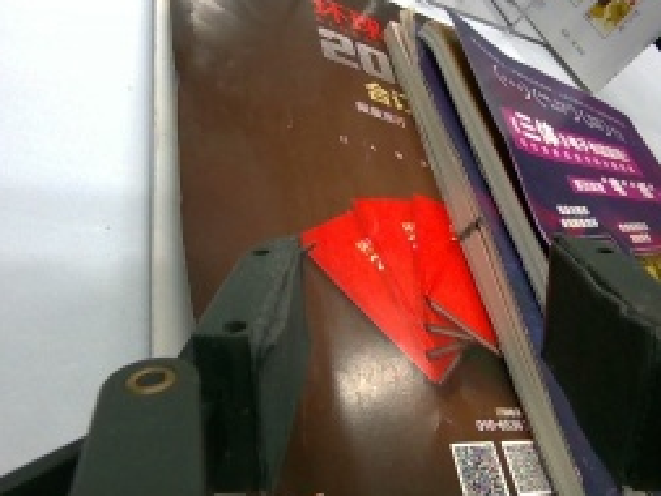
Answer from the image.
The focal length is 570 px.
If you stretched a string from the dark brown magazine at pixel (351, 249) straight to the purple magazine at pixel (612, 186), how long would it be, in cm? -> 16.9cm
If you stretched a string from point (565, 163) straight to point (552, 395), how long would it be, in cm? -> 13.0cm
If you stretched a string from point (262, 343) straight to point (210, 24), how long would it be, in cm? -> 17.5cm
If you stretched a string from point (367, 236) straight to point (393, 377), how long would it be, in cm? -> 5.0cm
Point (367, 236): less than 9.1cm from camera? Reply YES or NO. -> NO
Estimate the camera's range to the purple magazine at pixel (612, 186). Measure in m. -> 0.278m
